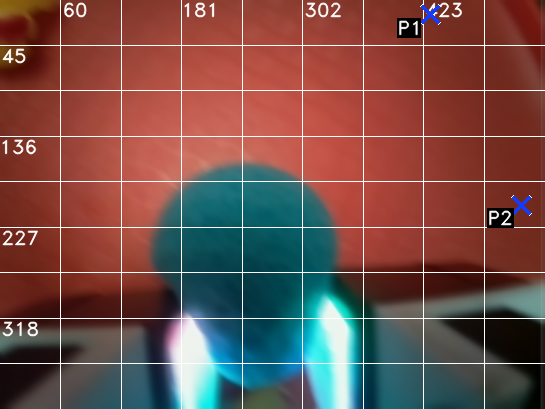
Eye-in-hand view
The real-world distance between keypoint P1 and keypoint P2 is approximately eight centimetres.
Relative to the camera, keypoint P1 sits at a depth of ten centimetres.
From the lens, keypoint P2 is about nine centimetres away.
